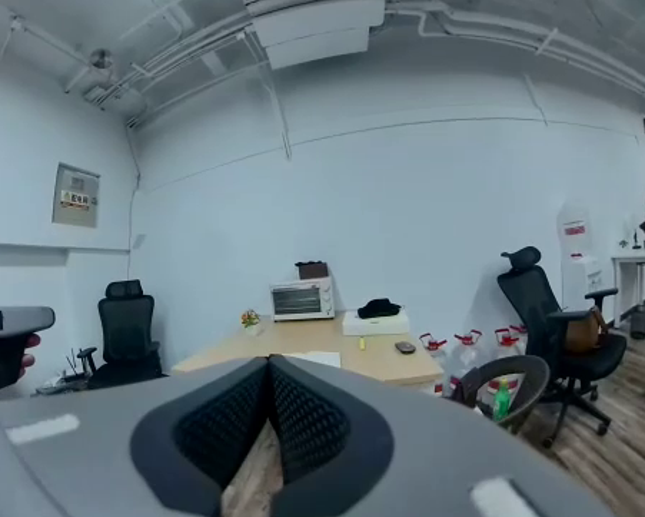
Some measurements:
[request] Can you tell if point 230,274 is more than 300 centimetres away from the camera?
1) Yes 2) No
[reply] 2
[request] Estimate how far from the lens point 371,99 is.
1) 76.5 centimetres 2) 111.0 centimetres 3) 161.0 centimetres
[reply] 3
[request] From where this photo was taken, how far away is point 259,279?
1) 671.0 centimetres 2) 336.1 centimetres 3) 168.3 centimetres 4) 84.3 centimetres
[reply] 3
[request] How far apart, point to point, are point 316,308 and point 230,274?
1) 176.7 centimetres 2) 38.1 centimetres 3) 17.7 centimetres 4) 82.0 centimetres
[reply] 4
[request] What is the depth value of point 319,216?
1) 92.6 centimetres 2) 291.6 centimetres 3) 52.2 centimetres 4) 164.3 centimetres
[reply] 4
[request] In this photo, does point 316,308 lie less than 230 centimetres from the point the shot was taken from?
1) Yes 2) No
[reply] 1
